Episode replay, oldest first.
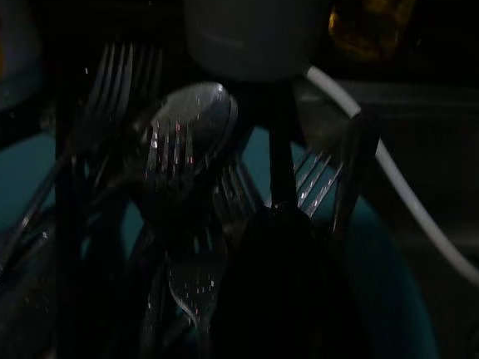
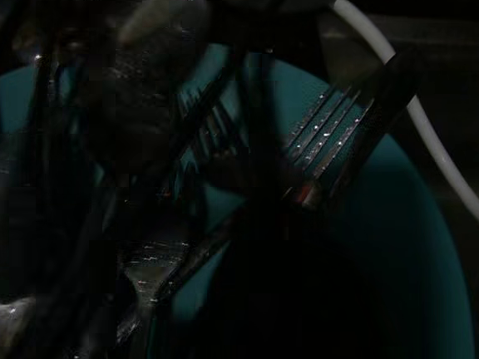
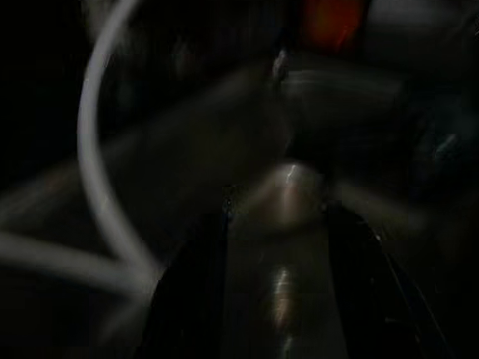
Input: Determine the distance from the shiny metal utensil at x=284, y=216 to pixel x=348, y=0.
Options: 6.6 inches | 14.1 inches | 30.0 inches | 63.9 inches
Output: 14.1 inches
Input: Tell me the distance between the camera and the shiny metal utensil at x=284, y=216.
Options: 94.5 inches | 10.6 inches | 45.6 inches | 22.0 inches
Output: 22.0 inches
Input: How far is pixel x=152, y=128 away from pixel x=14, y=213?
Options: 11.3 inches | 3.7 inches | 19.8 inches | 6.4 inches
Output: 6.4 inches
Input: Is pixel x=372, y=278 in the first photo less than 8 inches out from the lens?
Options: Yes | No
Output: Yes
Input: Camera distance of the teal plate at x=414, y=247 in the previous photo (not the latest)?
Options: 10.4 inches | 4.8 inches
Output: 4.8 inches
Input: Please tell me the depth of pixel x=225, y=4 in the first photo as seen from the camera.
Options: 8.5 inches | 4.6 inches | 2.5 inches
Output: 8.5 inches
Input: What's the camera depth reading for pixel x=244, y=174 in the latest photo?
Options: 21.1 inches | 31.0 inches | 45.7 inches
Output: 21.1 inches
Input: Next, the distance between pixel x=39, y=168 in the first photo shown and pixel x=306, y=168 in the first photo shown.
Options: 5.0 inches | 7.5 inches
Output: 5.0 inches
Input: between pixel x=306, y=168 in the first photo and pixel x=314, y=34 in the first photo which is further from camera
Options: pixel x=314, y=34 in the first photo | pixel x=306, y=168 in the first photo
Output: pixel x=314, y=34 in the first photo
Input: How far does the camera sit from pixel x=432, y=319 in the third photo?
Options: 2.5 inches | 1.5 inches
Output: 2.5 inches
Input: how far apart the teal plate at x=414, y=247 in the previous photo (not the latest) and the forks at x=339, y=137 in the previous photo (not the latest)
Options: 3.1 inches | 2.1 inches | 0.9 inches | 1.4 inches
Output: 2.1 inches
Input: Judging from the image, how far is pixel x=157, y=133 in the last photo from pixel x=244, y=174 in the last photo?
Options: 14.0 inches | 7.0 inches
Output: 7.0 inches
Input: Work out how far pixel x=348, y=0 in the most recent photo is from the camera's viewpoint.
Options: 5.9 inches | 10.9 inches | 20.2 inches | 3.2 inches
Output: 20.2 inches
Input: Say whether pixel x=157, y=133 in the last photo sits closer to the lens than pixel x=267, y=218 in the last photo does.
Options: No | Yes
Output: Yes
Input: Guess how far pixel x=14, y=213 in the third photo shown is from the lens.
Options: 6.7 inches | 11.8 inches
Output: 11.8 inches
